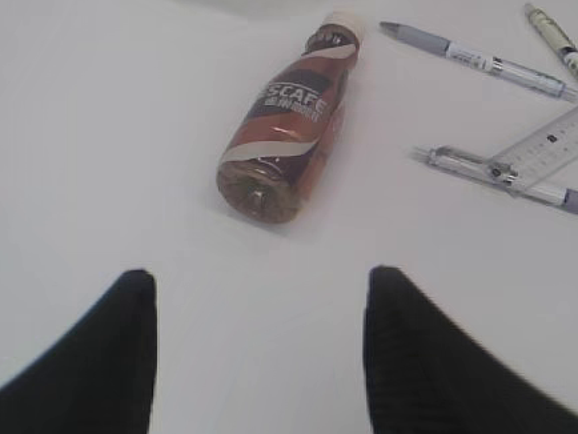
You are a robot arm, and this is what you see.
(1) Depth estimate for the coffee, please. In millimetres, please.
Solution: 382 mm
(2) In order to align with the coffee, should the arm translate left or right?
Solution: Right
